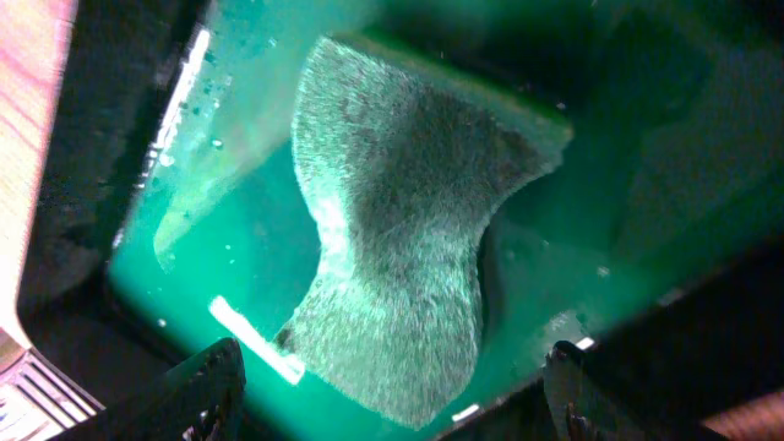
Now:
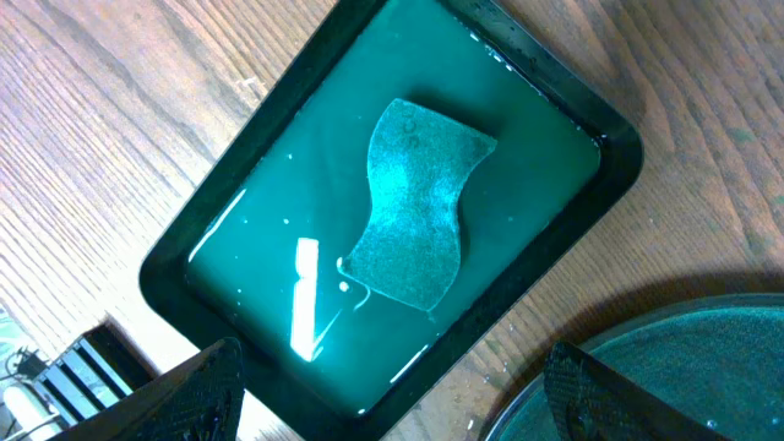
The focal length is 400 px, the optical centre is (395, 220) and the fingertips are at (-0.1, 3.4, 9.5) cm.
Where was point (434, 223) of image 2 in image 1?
[426, 291]
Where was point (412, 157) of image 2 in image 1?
[364, 177]
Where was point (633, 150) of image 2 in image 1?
out of view
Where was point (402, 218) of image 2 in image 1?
[361, 287]
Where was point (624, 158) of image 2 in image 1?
out of view
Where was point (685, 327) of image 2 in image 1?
out of view
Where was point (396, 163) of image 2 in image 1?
[338, 184]
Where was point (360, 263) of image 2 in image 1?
[304, 340]
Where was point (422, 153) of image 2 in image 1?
[384, 170]
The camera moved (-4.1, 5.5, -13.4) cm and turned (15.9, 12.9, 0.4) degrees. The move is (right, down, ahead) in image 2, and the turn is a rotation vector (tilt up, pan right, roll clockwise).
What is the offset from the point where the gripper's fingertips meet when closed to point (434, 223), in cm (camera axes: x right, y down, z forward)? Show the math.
Same point in image 1: (426, 291)
Lens distortion: small
With the camera's turn undone = (426, 291) rotated by (-15.9, -12.9, -0.4) degrees = (334, 416)
Disparity in y = 416 - 223 = 193 px
Pixels from centre = 416 - 220 = 196 px
Depth = (focal length * move down - pixels from centre * move ahead) / disparity = (400 * 5.5 - 196 * (-13.4)) / 193 = (2200 - (-2626.4)) / 193 = 4826.4 / 193 = 25.0 cm
Right of the camera = (x - centre x) * depth / focal length = (434 - 395) * 25.0 / 400 = 2.4 cm
Down from the camera = (y - centre y) * depth / focal length = (223 - 220) * 25.0 / 400 = 0.2 cm
Offset = (right, down, depth) - fingertips = (2.4, 0.2, 25.0) - (-0.1, 3.4, 9.5) = (2.5, -3.2, 15.5) cm
Between the fingers? no
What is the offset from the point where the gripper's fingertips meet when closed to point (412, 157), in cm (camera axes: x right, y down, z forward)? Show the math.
Same point in image 1: (364, 177)
Lens distortion: small
With the camera's turn undone = (364, 177) rotated by (-15.9, -12.9, -0.4) degrees = (269, 290)
Disparity in x = 269 - 412 = -143 px
Pixels from centre = 269 - 395 = -126 px
Depth = (focal length * move right - pixels from centre * move ahead) / disparity = (400 * (-4.1) - (-126) * (-13.4)) / (-143) = (-1640 - 1688.4) / (-143) = -3328.4 / (-143) = 23.3 cm
Right of the camera = (x - centre x) * depth / focal length = (412 - 395) * 23.3 / 400 = 1.0 cm
Down from the camera = (y - centre y) * depth / focal length = (157 - 220) * 23.3 / 400 = -3.7 cm
Offset = (right, down, depth) - fingertips = (1.0, -3.7, 23.3) - (-0.1, 3.4, 9.5) = (1.1, -7.1, 13.8) cm
Between the fingers? no
